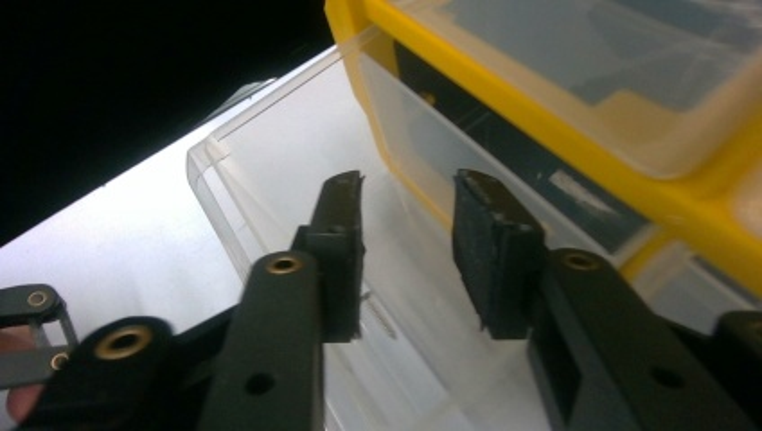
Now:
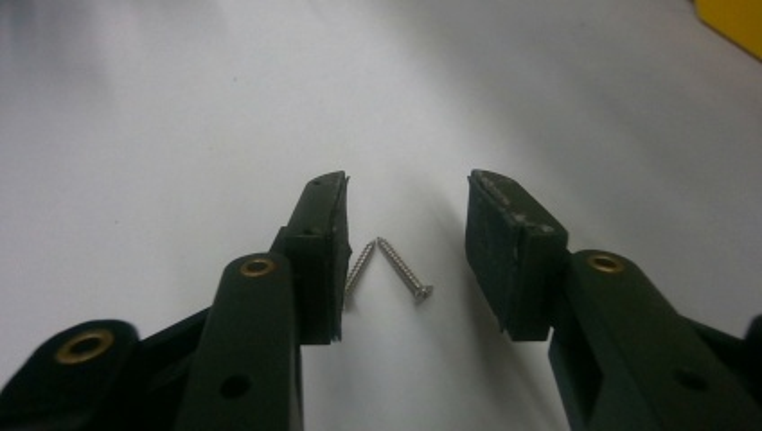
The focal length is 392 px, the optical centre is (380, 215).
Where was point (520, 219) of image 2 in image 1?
on the gripper
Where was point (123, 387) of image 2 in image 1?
on the gripper
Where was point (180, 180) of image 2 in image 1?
out of view
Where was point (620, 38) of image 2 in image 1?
out of view
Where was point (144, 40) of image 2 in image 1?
out of view
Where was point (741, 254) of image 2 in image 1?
out of view
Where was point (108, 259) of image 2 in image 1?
out of view
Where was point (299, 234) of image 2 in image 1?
on the gripper
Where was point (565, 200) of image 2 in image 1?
out of view
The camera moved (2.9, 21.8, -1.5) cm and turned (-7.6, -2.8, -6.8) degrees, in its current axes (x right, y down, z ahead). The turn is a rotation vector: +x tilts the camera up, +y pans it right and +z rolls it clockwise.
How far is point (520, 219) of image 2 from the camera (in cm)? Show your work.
Same point in image 1: it moves with the camera, so can't triangulate
Depth by eye ≈ 7.6 cm
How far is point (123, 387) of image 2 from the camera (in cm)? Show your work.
Same point in image 1: it moves with the camera, so can't triangulate
Depth by eye ≈ 5.3 cm
